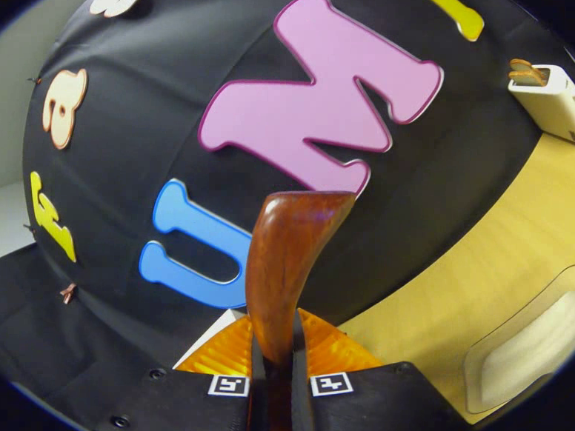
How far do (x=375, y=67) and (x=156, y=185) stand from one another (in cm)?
44.2

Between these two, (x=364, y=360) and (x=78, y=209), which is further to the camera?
(x=78, y=209)

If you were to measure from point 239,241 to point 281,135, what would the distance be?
0.224m

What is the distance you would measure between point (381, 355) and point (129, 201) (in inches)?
28.41

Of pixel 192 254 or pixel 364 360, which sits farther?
pixel 192 254

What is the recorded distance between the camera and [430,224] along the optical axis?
0.438m

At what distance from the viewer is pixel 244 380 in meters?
0.062

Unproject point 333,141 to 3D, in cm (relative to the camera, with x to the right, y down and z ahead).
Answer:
(7.3, -13.0, 34.8)

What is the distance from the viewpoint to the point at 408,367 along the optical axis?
6.2 cm

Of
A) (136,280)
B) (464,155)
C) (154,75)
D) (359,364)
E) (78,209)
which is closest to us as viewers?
(359,364)

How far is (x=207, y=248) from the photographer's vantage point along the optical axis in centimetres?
43.8

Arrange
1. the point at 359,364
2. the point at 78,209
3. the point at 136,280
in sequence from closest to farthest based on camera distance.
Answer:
the point at 359,364 → the point at 78,209 → the point at 136,280

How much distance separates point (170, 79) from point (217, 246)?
1.185ft

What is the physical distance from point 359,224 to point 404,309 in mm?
344

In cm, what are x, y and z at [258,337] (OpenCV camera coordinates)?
(-1.1, 6.1, 9.1)

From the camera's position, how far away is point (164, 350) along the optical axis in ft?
1.990

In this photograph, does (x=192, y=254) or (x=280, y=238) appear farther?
(x=192, y=254)

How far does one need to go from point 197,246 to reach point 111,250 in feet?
0.809

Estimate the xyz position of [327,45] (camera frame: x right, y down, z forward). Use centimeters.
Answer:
(6.8, -29.3, 27.2)

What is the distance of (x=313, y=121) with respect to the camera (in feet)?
1.091

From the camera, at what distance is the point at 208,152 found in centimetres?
36.0

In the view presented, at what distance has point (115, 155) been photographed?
365 millimetres

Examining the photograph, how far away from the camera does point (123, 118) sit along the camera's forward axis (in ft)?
1.094
